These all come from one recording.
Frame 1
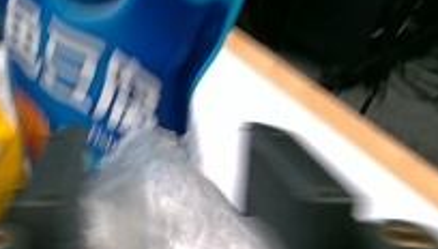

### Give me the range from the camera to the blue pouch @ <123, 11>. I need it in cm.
The distance between the lens and the blue pouch @ <123, 11> is 19.8 centimeters.

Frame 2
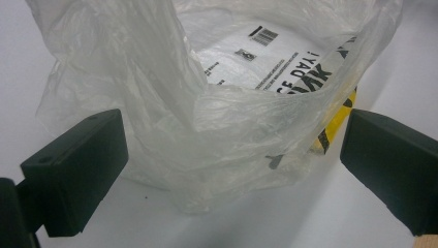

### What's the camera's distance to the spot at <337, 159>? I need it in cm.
The camera is separated from the spot at <337, 159> by 17.6 centimeters.

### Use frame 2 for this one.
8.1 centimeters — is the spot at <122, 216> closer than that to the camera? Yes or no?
no

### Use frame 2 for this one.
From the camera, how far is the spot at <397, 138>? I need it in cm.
Measured from the camera, the spot at <397, 138> is 6.9 centimeters away.

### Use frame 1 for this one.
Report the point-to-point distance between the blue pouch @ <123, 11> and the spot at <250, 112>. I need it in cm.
The segment joining the blue pouch @ <123, 11> and the spot at <250, 112> has a length of 26.9 centimeters.

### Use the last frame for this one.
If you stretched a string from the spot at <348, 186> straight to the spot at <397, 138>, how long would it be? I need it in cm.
The spot at <348, 186> and the spot at <397, 138> are 10.9 centimeters apart.

